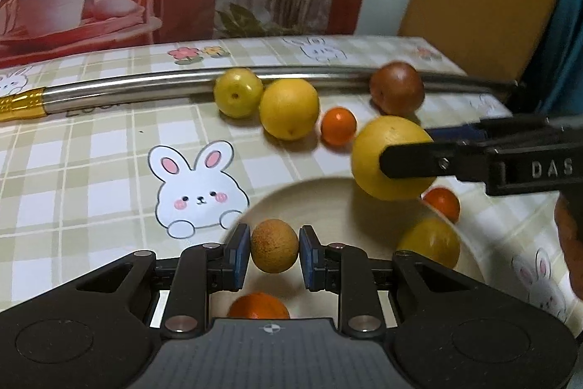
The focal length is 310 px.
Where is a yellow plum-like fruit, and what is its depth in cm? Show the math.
Position in the image: (237, 93)
Endpoints: (229, 118), (245, 68)
Size in pixels = √((245 − 229)² + (118 − 68)²) = 52 px
Physical size ≈ 4.8 cm
Distance from the camera = focal length × physical size / size in pixels = 310 × 4.8 / 52 = 28.6 cm
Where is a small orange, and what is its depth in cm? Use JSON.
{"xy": [260, 306], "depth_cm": 14.6}
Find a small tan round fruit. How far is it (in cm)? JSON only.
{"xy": [275, 245], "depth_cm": 13.8}
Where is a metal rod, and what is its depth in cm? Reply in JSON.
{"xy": [133, 86], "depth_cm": 28.3}
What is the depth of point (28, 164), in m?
0.217
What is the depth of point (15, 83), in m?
0.296
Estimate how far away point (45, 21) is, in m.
0.422
